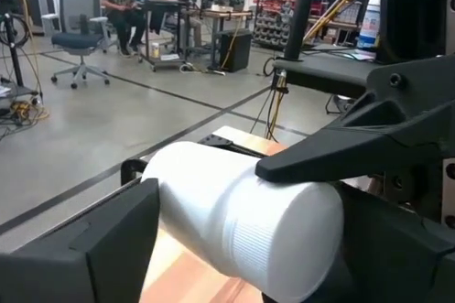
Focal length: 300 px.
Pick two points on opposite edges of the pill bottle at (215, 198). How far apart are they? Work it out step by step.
True size ≈ 7.1 cm
Opposite edges: (148, 164), (334, 258)
Apparent size = √((334 − 148)² + (258 − 164)²) = 208 px
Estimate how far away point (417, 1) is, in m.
0.127
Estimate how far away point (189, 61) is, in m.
4.175
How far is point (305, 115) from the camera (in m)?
2.862
